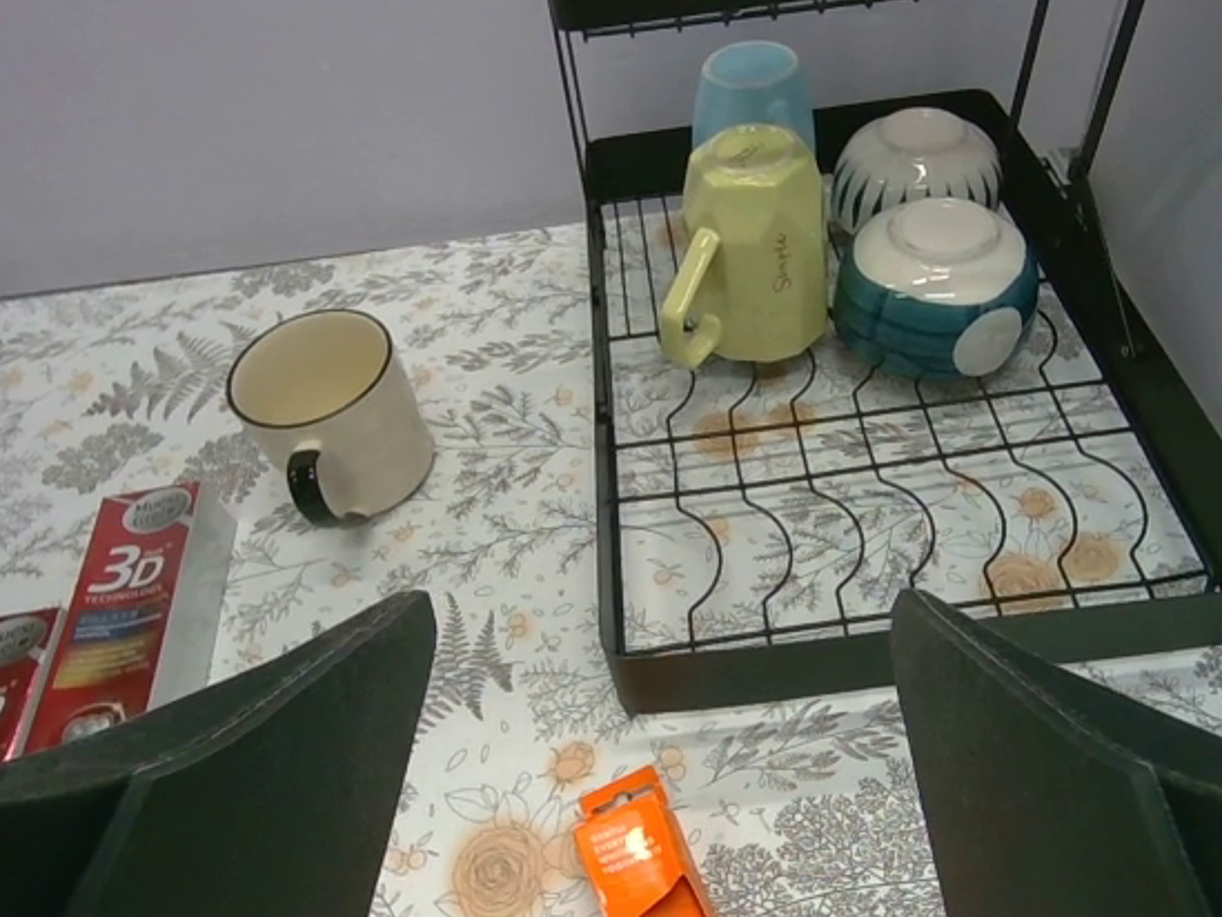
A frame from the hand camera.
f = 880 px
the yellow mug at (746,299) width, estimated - 74 mm
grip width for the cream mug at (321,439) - 80 mm
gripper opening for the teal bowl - 106 mm
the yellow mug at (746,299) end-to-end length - 125 mm
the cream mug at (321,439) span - 116 mm
